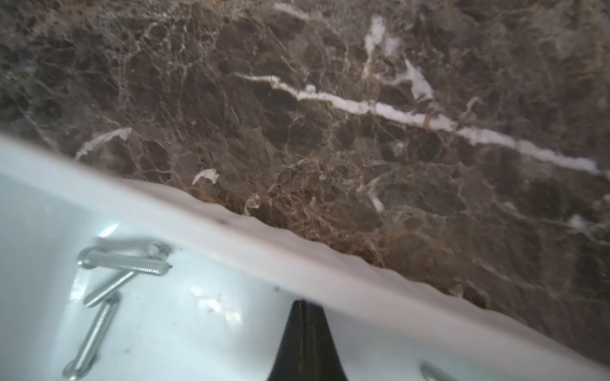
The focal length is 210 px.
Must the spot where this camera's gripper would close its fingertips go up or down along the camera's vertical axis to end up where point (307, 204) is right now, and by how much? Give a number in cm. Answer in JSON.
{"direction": "up", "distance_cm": 4.5}

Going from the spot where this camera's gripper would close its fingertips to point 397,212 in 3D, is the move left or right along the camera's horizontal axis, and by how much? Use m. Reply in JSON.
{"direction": "right", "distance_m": 0.044}

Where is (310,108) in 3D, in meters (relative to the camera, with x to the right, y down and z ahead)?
(0.004, -0.037, 0.102)

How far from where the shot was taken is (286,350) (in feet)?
0.217

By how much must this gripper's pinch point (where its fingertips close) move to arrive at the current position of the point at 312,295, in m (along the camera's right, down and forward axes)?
(0.004, -0.007, 0.001)

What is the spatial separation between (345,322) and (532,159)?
0.113 m

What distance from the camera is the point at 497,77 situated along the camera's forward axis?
3.96 inches

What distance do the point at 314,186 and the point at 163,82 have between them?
8.6 centimetres

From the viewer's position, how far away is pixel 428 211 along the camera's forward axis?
0.331 ft

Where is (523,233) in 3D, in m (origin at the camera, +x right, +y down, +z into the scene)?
(0.104, 0.018, 0.100)

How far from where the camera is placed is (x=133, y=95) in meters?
0.103

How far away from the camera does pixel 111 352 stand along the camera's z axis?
0.327 feet

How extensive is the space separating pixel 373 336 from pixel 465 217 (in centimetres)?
6.7

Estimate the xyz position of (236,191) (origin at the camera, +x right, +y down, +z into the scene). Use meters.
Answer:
(-0.031, 0.000, 0.102)

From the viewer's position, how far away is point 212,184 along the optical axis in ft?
0.335

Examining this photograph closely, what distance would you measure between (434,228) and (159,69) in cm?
14.9

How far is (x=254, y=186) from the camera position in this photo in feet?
0.335

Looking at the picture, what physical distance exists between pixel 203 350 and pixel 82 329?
5.6 cm

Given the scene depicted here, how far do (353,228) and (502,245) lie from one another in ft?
0.231

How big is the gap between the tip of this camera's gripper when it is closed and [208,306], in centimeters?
4.5

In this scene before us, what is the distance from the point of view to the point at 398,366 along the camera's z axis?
98 mm

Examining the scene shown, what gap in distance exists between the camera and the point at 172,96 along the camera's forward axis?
0.102 metres
